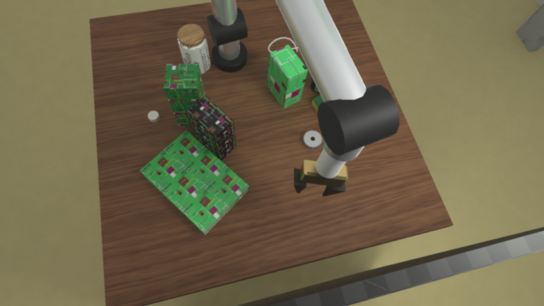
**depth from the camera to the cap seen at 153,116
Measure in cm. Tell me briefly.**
Maybe 96.7 cm.

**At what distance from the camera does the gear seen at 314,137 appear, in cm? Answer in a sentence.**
Its depth is about 96.8 cm.

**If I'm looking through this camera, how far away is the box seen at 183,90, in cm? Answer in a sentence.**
Its depth is about 80.2 cm.

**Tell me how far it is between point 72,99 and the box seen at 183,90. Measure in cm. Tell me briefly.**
Around 148.3 cm, point to point.

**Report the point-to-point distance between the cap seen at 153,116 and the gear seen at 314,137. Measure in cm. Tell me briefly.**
About 45.9 cm, straight-line.

